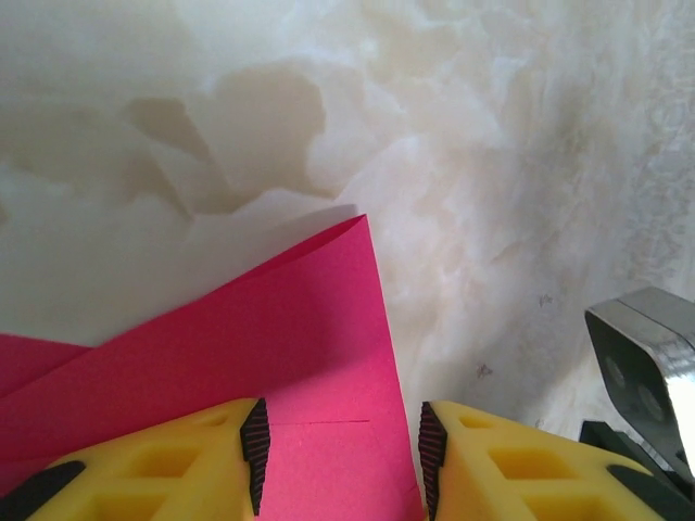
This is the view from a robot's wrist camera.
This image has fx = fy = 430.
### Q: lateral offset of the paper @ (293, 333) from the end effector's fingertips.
Left: 1 cm

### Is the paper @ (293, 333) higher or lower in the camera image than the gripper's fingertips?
Higher

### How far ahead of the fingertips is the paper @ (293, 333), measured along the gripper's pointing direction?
1 cm

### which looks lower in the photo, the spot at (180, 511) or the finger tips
The spot at (180, 511)

